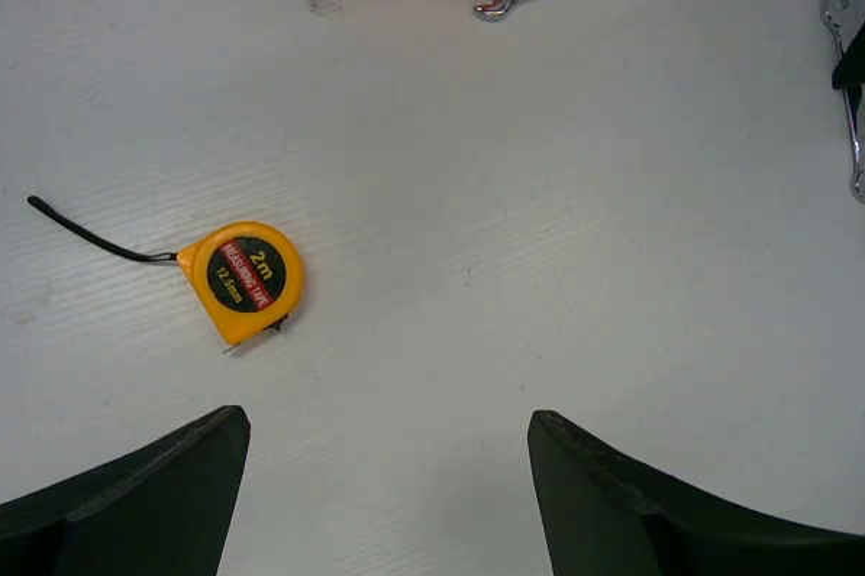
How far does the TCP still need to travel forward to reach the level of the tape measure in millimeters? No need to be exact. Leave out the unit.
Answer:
135
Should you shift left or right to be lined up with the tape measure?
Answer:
left
